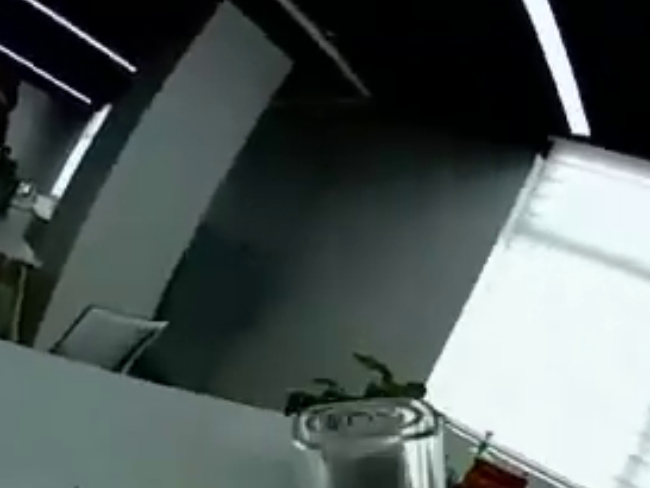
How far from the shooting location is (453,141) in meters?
3.216

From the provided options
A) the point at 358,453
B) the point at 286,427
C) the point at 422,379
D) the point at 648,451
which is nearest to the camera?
the point at 358,453

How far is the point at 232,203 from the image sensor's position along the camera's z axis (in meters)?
4.085

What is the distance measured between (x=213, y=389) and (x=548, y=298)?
2.309 metres

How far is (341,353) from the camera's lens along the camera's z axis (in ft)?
9.736

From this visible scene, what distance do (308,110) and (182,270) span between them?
1669 millimetres

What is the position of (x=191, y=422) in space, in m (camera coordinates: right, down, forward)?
(-0.338, 0.426, 1.155)

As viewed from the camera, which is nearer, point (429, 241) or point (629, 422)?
point (629, 422)

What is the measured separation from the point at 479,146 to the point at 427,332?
4.131 feet

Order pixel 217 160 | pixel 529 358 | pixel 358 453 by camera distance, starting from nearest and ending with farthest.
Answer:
pixel 358 453 < pixel 529 358 < pixel 217 160

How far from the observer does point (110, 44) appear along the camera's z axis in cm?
458.4

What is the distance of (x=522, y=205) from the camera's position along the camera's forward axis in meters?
2.780

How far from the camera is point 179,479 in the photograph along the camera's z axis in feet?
2.645

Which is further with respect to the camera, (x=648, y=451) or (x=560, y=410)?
(x=560, y=410)

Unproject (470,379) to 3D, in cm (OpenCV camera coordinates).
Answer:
(77.6, 71.7, 254.0)

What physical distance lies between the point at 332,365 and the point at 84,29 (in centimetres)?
408.7

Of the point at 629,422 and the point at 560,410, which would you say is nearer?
the point at 629,422

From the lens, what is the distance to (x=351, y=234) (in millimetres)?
3305

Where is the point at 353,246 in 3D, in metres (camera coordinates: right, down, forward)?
(0.183, 0.015, 3.254)

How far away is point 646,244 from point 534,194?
2.418 feet

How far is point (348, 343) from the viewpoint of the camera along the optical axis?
116.91 inches

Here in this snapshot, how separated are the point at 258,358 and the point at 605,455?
2.235 meters

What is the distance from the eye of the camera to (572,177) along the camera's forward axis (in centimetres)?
270.1
